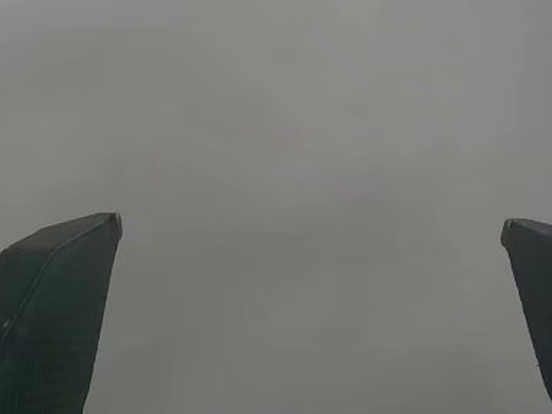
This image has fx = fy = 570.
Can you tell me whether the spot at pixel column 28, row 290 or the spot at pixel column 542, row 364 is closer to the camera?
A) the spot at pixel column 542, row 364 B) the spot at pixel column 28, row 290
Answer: B
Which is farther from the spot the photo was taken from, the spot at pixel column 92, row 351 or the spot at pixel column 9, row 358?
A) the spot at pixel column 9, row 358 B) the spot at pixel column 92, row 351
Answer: B
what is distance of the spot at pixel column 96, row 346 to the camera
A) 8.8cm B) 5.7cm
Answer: A
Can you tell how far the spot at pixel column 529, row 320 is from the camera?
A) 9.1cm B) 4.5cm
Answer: A
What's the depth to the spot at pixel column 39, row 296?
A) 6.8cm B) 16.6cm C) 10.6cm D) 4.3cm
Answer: A
